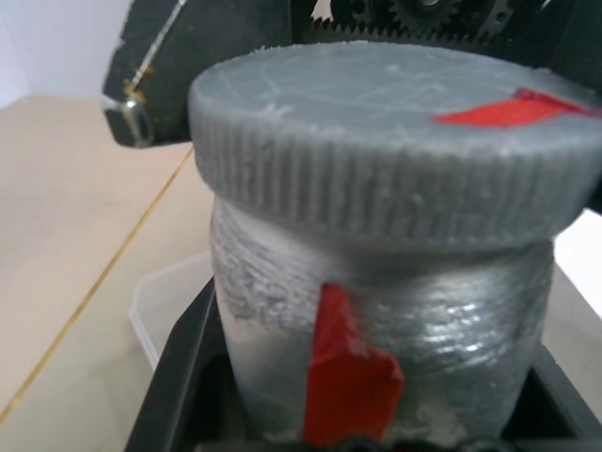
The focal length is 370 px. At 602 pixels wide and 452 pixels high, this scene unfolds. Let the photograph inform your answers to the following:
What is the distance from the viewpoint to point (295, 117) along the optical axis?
46 mm

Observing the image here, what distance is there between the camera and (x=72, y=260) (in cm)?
30.3

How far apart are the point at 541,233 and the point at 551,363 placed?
30 mm

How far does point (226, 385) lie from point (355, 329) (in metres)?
0.024

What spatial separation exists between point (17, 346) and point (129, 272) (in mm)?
83

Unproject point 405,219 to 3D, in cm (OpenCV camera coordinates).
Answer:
(1.3, -0.1, 4.7)

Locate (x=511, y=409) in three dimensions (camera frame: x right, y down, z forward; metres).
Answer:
(0.035, 0.030, 0.061)

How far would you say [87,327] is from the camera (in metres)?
0.248

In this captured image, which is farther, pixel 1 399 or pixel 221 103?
pixel 1 399

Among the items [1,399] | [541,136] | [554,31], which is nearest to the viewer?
[541,136]

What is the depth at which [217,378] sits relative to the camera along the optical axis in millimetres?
61

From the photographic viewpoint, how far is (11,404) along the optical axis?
0.206 m

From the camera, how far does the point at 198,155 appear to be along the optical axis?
5.7 centimetres

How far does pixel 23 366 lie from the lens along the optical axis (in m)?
0.225

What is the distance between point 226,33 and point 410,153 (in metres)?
0.038

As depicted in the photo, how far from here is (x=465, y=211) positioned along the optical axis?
0.046m

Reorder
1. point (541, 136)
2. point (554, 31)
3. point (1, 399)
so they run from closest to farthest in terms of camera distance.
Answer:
point (541, 136) < point (554, 31) < point (1, 399)

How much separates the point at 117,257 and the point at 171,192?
10.4 centimetres

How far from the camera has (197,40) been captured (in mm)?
56

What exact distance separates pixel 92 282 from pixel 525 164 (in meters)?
0.307

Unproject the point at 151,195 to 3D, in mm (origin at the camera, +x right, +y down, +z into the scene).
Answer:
(-156, -34, 385)

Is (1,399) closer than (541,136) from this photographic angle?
No

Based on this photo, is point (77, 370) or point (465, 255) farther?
point (77, 370)
